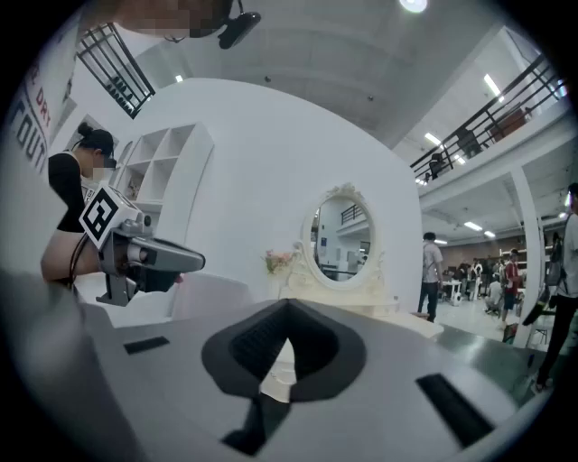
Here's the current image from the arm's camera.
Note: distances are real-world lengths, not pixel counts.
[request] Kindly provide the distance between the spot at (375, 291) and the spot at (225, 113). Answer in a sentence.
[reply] The direct distance between the spot at (375, 291) and the spot at (225, 113) works out to 1967 mm.
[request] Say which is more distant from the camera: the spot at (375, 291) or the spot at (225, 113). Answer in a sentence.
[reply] Given the spot at (375, 291) and the spot at (225, 113), the farther one from the lens is the spot at (225, 113).
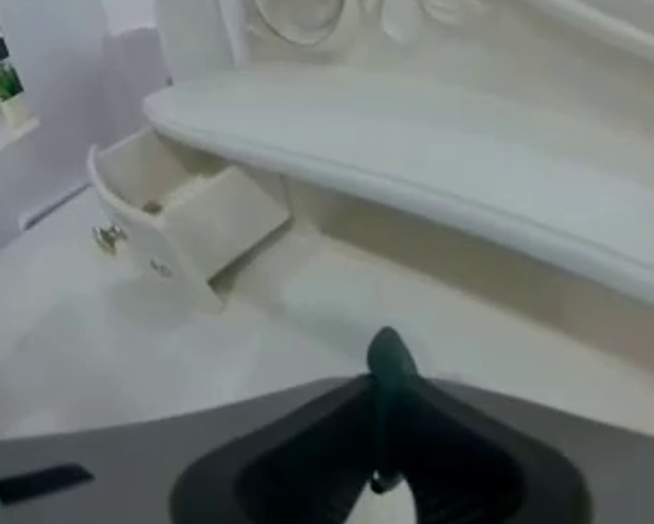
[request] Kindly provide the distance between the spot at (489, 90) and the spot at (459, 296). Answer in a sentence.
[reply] The direct distance between the spot at (489, 90) and the spot at (459, 296) works out to 134 mm.
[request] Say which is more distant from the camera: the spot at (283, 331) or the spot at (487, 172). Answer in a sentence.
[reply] Given the spot at (283, 331) and the spot at (487, 172), the farther one from the lens is the spot at (283, 331).
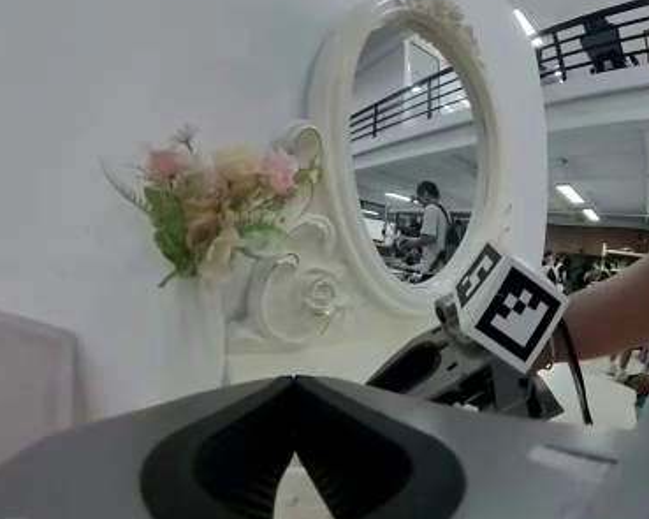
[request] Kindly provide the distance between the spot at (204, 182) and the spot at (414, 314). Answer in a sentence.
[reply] The direct distance between the spot at (204, 182) and the spot at (414, 314) works out to 426 mm.
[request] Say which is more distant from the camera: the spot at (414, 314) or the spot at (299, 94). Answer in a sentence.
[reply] Given the spot at (414, 314) and the spot at (299, 94), the farther one from the lens is the spot at (414, 314).
